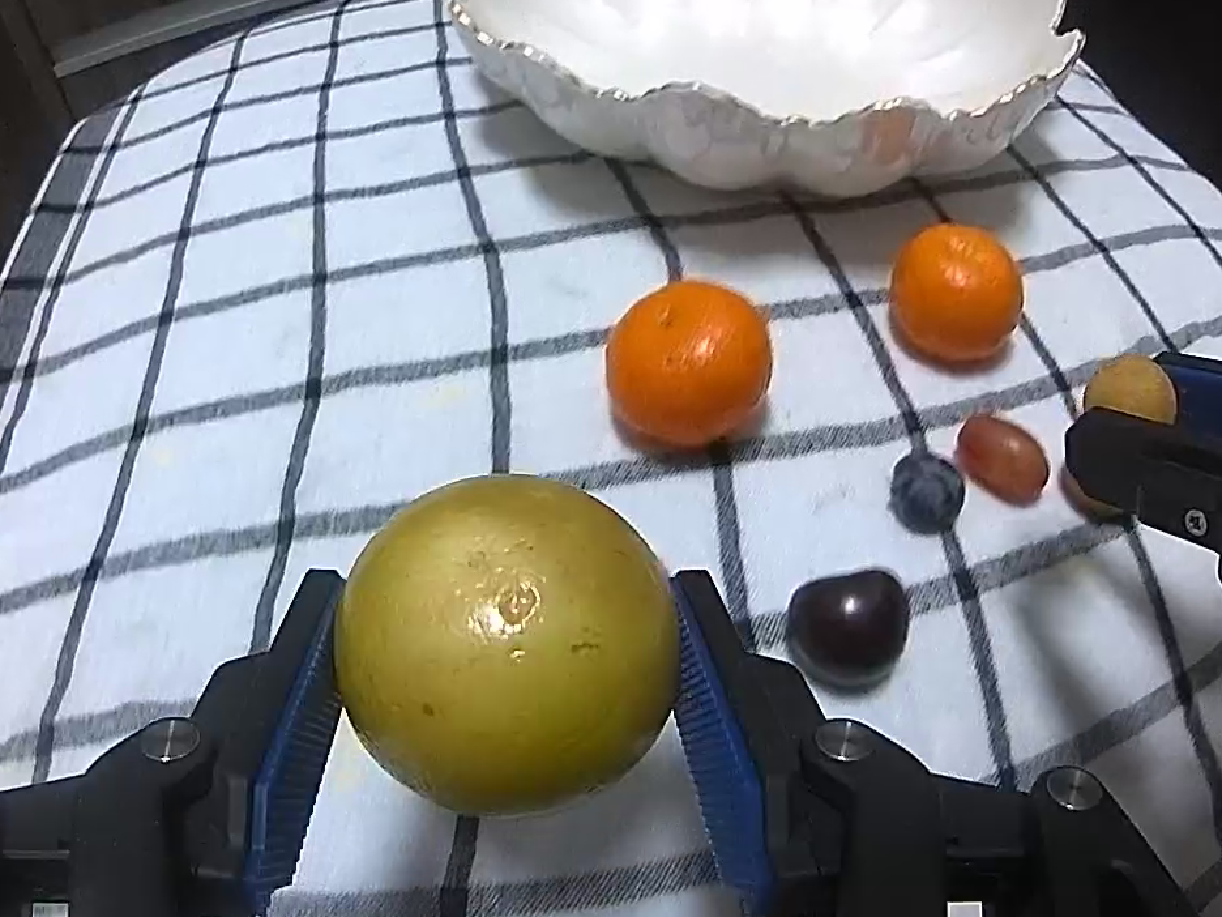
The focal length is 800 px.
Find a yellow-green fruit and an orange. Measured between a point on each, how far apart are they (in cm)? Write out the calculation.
Yellow-green fruit: at (503, 636), depth ~ 8.6 cm
Orange: at (692, 359), depth ~ 20.0 cm
Gap in the image plane ~ 5.9 cm
Depth gap = 20.0 - 8.6 = 11.4 cm
Straight-line distance = sqrt(gap in the image plane**2 + depth gap**2) = sqrt(5.9**2 + 11.4**2) = 12.8 cm
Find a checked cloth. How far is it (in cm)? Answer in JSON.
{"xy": [315, 282], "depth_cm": 28.6}
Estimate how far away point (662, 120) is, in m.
0.239
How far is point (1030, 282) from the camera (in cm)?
24.5
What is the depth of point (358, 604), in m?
0.095
